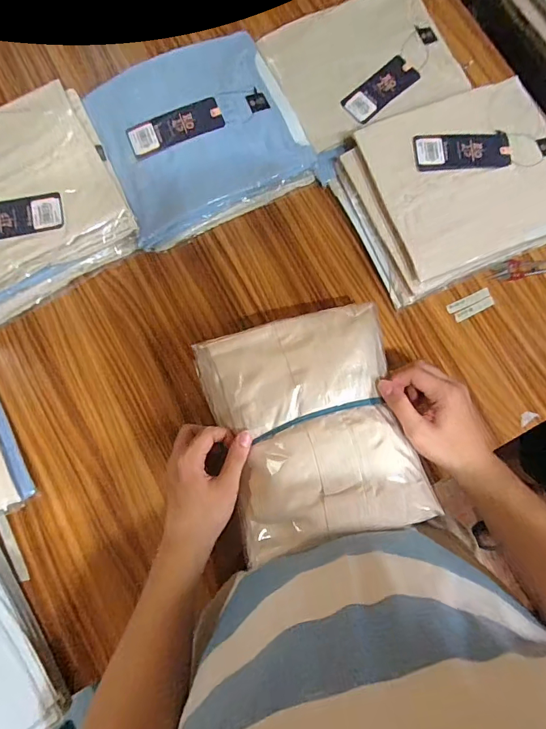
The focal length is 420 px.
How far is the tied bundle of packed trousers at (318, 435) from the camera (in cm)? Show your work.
Edges: (286, 318), (344, 533)
Physical size ≈ 24.4 cm
Size in the image = √((344 − 286)² + (533 − 318)²) = 223 px
Distance from the camera = focal length × physical size ÷ size in the image = 420 × 24.4 ÷ 223 = 46.0 cm
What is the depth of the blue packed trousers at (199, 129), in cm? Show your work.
Edges: (114, 175), (283, 98)
Physical size ≈ 24.2 cm
Size in the image = √((283 − 114)² + (175 − 98)²) = 186 px
Distance from the camera = focal length × physical size ÷ size in the image = 420 × 24.2 ÷ 186 = 54.6 cm
